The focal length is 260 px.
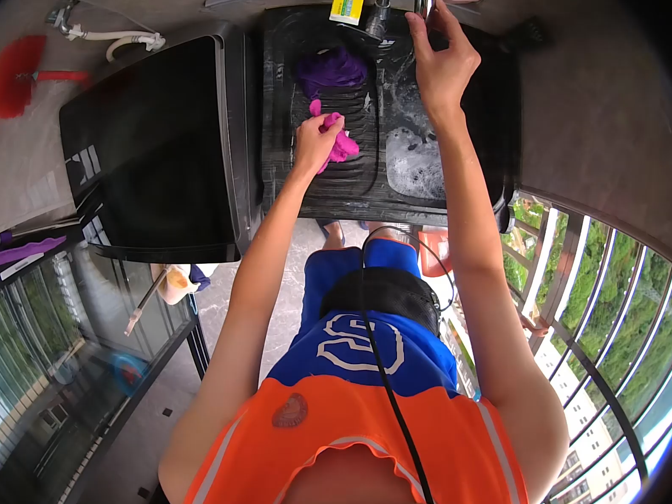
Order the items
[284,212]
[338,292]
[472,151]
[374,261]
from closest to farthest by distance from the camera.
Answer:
[472,151]
[284,212]
[338,292]
[374,261]

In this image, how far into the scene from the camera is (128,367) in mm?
1825

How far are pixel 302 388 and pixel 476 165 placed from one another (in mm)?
328

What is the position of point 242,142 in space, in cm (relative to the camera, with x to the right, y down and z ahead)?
(-19.3, -23.4, 49.6)

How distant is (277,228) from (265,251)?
40 millimetres

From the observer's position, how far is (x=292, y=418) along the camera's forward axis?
204 millimetres

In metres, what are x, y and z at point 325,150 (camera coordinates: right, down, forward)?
(-0.015, -0.165, 0.404)

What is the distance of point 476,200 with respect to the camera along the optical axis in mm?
296

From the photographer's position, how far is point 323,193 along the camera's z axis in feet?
2.021

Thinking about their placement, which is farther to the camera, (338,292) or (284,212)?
(338,292)

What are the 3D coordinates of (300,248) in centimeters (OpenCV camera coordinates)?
(-20.3, -1.9, 149.1)

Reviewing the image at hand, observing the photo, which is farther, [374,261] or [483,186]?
[374,261]

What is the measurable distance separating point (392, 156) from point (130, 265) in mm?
2024

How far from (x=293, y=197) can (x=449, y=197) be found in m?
0.229

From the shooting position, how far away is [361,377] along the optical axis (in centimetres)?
25.7

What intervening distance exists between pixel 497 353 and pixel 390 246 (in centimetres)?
54.2

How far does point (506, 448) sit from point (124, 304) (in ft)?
8.591

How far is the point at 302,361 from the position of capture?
289 mm

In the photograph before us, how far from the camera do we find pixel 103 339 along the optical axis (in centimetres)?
175.3

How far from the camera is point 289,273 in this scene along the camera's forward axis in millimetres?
1561

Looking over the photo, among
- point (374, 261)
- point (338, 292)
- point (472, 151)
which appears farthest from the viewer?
point (374, 261)

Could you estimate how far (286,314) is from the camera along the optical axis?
1.646 m
